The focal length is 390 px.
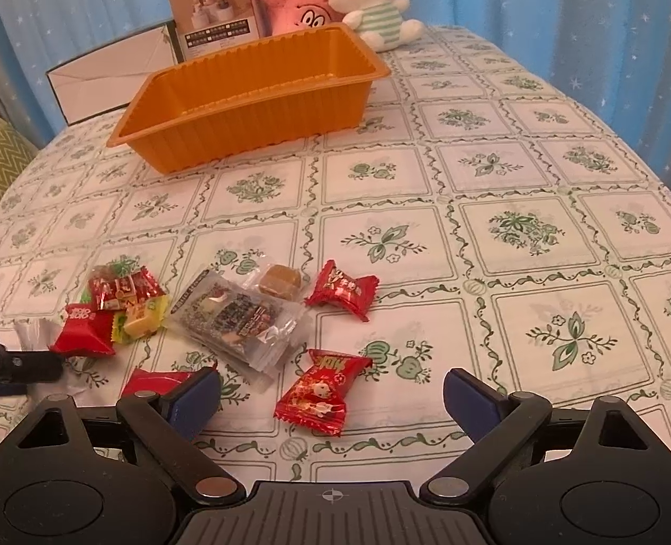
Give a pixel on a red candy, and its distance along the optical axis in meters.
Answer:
(317, 391), 0.175 meters

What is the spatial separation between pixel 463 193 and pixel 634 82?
81.2 cm

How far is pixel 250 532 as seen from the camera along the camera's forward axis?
1.81 inches

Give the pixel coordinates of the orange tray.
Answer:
(247, 98)

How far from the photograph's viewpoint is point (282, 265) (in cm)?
24.6

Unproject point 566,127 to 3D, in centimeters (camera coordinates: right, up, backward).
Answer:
(24.0, 15.1, -34.2)

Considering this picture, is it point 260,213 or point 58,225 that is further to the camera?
point 58,225

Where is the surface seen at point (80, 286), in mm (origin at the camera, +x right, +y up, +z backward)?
(-213, -11, -281)

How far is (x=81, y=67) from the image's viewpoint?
529 millimetres

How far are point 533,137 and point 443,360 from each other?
0.864 ft

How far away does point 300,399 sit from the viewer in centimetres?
17.6

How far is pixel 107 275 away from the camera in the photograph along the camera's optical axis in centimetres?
26.5

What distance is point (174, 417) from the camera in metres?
0.092

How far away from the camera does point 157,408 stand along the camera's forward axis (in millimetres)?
88

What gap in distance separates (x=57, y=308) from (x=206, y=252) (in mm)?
142

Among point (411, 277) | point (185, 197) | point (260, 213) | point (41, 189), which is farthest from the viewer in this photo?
point (41, 189)

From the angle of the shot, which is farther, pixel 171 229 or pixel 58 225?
pixel 58 225

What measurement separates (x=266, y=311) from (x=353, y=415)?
0.071 m

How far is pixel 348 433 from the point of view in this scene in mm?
176
